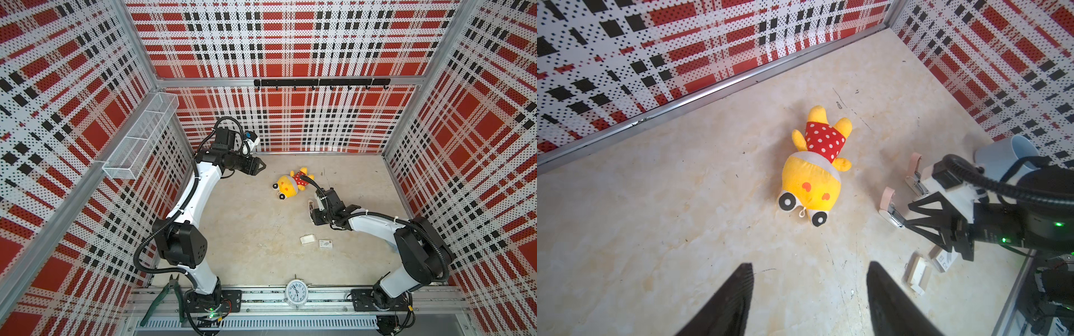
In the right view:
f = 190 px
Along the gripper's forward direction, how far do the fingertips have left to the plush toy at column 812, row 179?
Around 8.5 inches forward.

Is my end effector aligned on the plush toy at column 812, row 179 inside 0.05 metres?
nope

